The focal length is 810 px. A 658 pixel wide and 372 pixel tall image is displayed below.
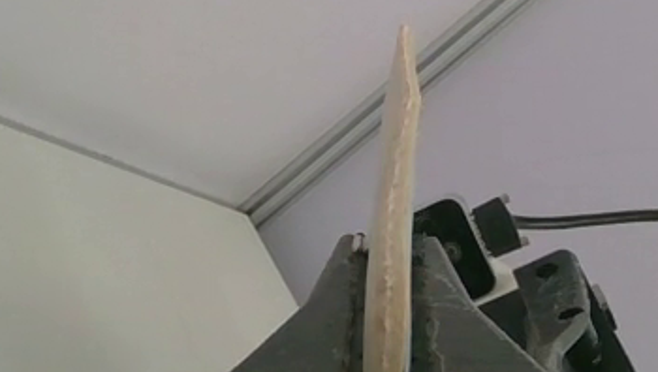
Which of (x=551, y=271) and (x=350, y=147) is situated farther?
(x=350, y=147)

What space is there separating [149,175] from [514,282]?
1.953ft

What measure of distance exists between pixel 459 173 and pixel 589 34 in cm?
20.8

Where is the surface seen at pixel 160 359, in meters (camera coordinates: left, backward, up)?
(0.122, -0.613, -0.128)

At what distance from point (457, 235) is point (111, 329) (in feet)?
1.164

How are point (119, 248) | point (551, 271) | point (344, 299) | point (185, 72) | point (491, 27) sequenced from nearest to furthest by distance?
point (344, 299) < point (551, 271) < point (119, 248) < point (185, 72) < point (491, 27)

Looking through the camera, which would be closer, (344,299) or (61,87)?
(344,299)

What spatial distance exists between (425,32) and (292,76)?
169mm

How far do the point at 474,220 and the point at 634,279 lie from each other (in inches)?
20.73

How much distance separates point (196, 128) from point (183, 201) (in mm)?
75

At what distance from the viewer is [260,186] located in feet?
3.162

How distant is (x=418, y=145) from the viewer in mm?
921

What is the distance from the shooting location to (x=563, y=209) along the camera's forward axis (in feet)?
2.711

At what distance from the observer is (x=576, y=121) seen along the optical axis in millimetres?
842

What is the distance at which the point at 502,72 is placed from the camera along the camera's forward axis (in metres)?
0.894

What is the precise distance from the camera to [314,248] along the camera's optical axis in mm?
954

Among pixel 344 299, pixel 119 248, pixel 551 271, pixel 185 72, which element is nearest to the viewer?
pixel 344 299

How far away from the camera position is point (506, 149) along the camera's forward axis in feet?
2.858

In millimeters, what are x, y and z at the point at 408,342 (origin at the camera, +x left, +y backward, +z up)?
(-10, -95, -18)

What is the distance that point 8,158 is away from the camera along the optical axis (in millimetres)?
630

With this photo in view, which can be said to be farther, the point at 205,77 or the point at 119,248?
the point at 205,77

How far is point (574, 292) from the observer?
0.824ft

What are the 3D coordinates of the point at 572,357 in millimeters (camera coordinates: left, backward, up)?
(-75, -242, -52)
